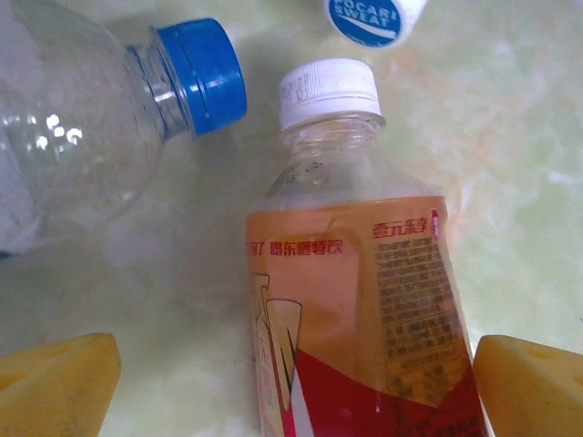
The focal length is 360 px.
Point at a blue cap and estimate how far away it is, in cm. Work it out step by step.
Location: (199, 47)
Edges: (179, 82), (237, 60)
Span in pixels = sqrt((237 - 179)^2 + (82 - 60)^2) = 62 px
True span ≈ 1.6 cm
Depth = focal length * true span / span in pixels = 360 * 1.6 / 62 = 9.3 cm
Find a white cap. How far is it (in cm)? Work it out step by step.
Location: (324, 86)
Edges: (280, 98), (374, 84)
Span in pixels = sqrt((374 - 280)^2 + (98 - 84)^2) = 95 px
True span ≈ 2.7 cm
Depth = focal length * true span / span in pixels = 360 * 2.7 / 95 = 10.2 cm
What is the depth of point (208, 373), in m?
0.125
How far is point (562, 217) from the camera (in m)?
0.160
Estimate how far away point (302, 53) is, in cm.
14.0
